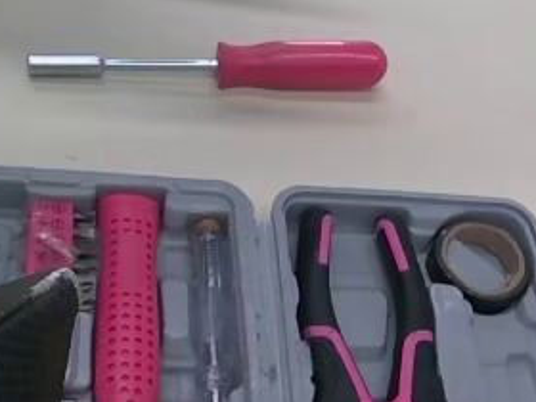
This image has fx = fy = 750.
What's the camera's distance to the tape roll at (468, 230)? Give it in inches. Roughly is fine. Approximately 13 in.
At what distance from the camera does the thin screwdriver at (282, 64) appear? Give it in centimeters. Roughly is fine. The depth is 36 cm.
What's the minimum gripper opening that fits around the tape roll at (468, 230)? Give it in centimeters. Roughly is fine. Around 4 cm, I'd say.
